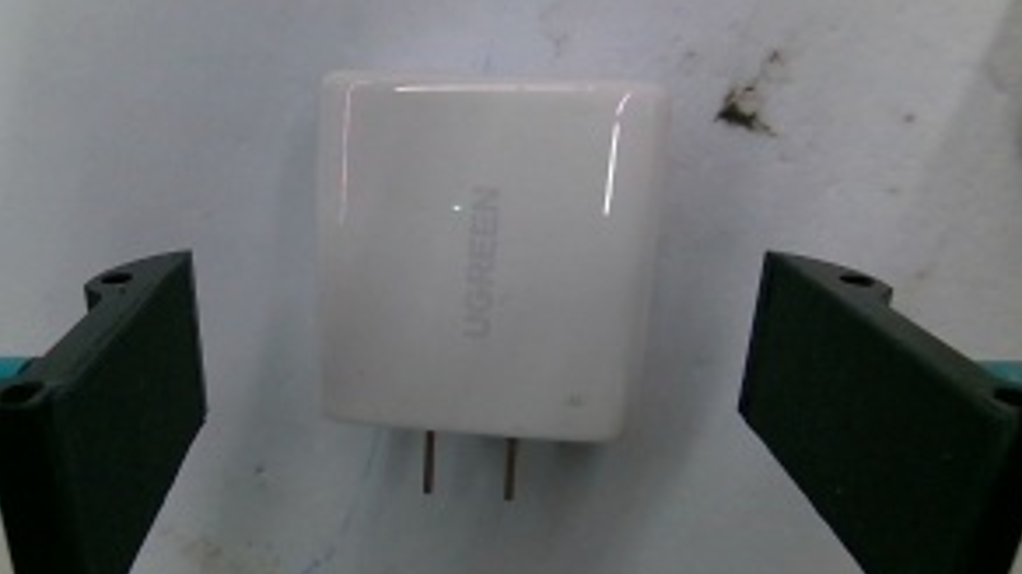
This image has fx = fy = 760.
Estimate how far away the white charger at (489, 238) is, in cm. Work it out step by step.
Actual span ≈ 4.9 cm
Edge pixels: (482, 431), (495, 81)
Span in pixels = √((495 - 482)² + (431 - 81)²) = 350 px
Distance = focal length · actual span / span in pixels = 760 · 4.9 / 350 = 10.6 cm
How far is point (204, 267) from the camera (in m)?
0.13
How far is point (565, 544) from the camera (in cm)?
13.6
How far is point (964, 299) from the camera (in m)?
0.12
